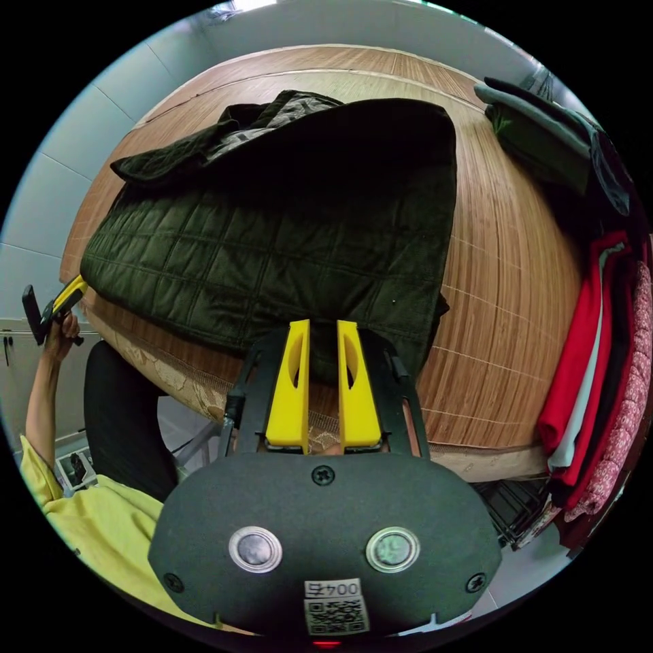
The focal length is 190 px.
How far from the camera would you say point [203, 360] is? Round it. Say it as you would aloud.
twenty-two centimetres

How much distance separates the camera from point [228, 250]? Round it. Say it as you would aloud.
nineteen centimetres

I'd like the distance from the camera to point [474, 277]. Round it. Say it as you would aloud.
twenty-one centimetres

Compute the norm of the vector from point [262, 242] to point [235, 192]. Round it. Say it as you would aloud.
ten centimetres

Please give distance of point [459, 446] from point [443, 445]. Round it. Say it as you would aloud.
three centimetres

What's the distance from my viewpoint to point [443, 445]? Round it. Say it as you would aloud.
twenty centimetres

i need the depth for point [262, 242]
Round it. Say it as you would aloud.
nineteen centimetres

